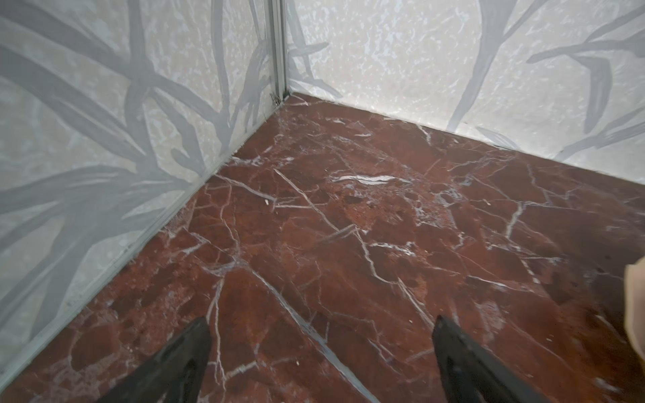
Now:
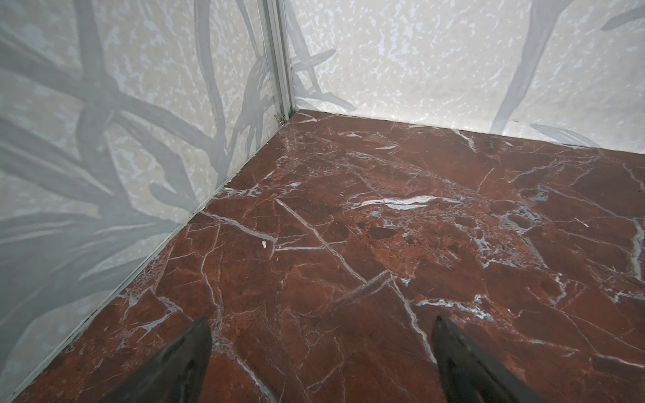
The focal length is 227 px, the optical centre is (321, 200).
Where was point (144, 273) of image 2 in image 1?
[176, 216]
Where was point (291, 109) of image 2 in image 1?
[285, 90]
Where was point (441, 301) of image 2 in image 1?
[386, 244]
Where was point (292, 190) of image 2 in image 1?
[287, 163]
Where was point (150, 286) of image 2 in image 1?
[183, 226]
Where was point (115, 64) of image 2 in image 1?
[152, 49]
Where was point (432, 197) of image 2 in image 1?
[392, 177]
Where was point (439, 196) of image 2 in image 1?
[396, 177]
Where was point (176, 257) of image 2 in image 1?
[199, 207]
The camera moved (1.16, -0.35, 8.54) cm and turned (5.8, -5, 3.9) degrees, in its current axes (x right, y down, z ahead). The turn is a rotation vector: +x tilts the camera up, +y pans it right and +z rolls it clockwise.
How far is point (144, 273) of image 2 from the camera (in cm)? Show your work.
Match in image 1: (176, 216)
Lens distortion: small
With the camera's turn undone = (176, 216) rotated by (-5.8, 5, -3.9) degrees = (203, 247)
Parallax in x = 203 - 144 = 59 px
Pixels from centre = 203 - 321 = -118 px
Depth = (focal length * move right - pixels from centre * move ahead) / parallax = (227 * 1.16 - (-118) * 8.54) / 59 = (263.32 - (-1007.72)) / 59 = 1271.04 / 59 = 21.5 cm
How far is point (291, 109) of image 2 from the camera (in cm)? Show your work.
Match in image 1: (285, 90)
Lens distortion: small, but non-square pixels can throw off triangulation
Estimated depth: about 48.1 cm
